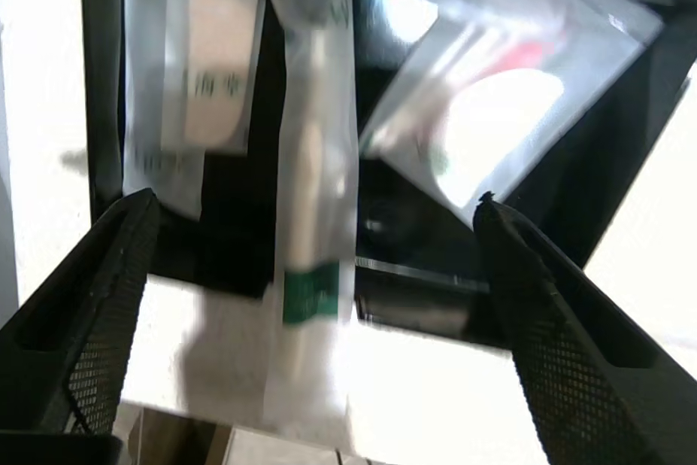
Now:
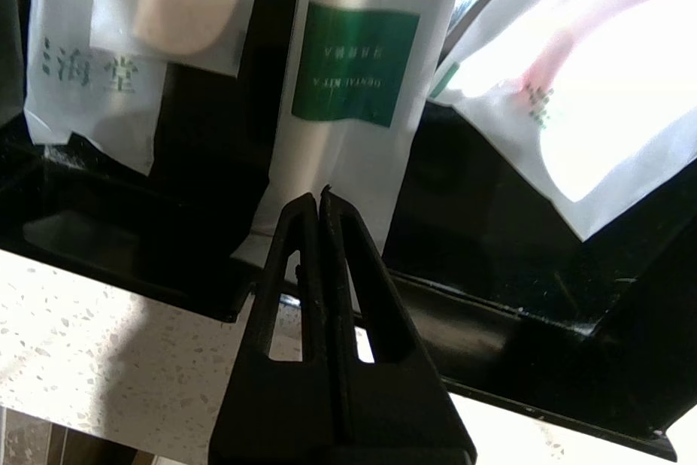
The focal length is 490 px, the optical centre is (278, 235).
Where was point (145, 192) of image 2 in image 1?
[199, 233]
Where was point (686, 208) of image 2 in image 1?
[545, 201]
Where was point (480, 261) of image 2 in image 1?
[422, 251]
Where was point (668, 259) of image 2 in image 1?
[543, 236]
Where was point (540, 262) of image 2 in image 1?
[462, 247]
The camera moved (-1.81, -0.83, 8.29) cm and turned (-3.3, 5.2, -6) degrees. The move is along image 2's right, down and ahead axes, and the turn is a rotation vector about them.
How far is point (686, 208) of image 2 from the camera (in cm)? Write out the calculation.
Same point in image 1: (545, 201)
Lens distortion: small
Without the rotation = (545, 201) rotated by (3.3, -5.2, 6) degrees = (494, 199)
Parallax in x = 494 - 686 = -192 px
Pixels from centre = 494 - 278 = 216 px
Depth = (focal length * move right - pixels from centre * move ahead) / parallax = (490 * (-1.81) - 216 * 8.29) / (-192) = (-886.9 - 1790.64) / (-192) = -2677.54 / (-192) = 13.9 cm
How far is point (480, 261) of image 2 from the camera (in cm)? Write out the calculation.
Same point in image 1: (422, 251)
Lens distortion: small
Without the rotation = (422, 251) rotated by (3.3, -5.2, 6) degrees = (374, 235)
Parallax in x = 374 - 480 = -106 px
Pixels from centre = 374 - 278 = 96 px
Depth = (focal length * move right - pixels from centre * move ahead) / parallax = (490 * (-1.81) - 96 * 8.29) / (-106) = (-886.9 - 795.84) / (-106) = -1682.74 / (-106) = 15.9 cm
